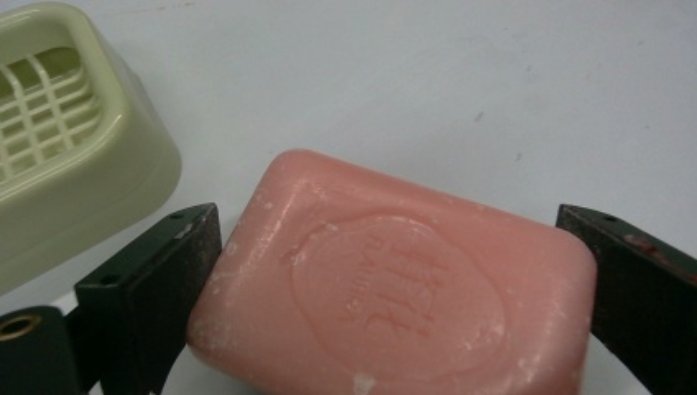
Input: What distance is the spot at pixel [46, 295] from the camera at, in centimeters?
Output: 11.5 centimeters
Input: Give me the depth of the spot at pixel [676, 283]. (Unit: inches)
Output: 2.4 inches
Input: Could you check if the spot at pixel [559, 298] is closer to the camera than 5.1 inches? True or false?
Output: true
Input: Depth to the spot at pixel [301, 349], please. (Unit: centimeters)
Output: 6.4 centimeters
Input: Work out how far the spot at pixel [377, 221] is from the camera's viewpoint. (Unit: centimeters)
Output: 7.2 centimeters
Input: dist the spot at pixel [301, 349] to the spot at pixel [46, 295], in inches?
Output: 4.0 inches
